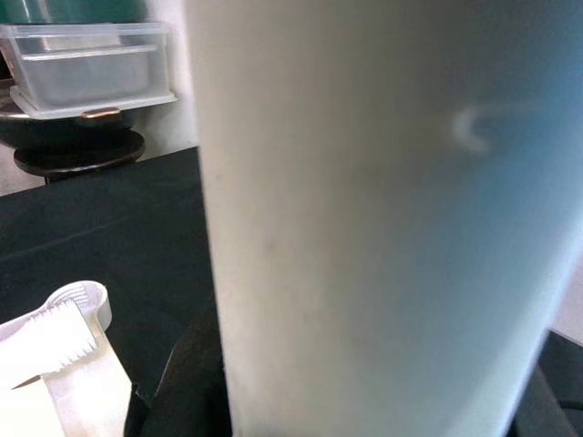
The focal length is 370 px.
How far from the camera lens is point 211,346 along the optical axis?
71 mm

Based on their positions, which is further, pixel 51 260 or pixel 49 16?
pixel 49 16

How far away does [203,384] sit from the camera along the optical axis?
0.212ft

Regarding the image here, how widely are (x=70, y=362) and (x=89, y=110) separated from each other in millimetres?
468

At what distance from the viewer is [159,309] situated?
382 mm

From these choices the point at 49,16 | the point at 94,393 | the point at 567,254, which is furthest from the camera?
the point at 49,16

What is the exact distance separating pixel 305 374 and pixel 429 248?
0.029m

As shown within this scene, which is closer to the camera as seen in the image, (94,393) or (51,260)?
(94,393)

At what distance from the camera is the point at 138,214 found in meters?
0.528

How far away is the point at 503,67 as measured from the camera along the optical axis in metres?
0.044

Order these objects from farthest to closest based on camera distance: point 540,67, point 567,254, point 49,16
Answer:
point 49,16 > point 567,254 > point 540,67

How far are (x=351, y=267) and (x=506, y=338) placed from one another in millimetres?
31

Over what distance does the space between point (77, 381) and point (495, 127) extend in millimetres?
347

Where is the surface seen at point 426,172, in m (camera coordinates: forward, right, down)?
(0.048, 0.017, -0.006)

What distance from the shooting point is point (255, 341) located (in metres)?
0.063

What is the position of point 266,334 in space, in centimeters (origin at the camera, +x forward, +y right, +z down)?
(6.1, -0.5, 1.9)

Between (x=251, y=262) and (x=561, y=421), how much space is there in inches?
2.22

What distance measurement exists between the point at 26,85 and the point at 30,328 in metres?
0.462

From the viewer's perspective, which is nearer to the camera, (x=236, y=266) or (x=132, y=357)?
(x=236, y=266)

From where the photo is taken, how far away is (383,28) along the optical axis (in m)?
0.045

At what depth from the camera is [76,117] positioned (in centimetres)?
60.4

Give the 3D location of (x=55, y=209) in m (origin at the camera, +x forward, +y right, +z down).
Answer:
(0.524, -0.344, -0.013)

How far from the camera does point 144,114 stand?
814 millimetres
